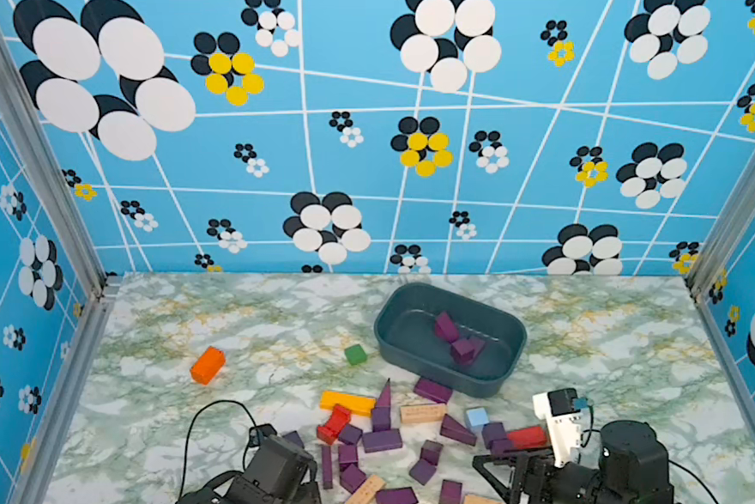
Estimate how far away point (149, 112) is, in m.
0.996
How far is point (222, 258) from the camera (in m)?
1.235
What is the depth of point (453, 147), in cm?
105.6
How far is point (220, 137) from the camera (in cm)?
103.1
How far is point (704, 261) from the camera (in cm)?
121.0
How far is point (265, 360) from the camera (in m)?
1.108
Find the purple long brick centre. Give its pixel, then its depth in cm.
(390, 500), 93.7 cm
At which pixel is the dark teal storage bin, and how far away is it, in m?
(460, 346), 1.084 m
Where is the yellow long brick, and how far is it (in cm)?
(363, 406), 103.1 cm
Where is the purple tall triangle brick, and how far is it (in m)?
(382, 423), 1.012 m
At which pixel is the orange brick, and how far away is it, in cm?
(207, 366), 108.5 cm
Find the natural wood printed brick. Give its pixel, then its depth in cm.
(413, 414), 102.5 cm
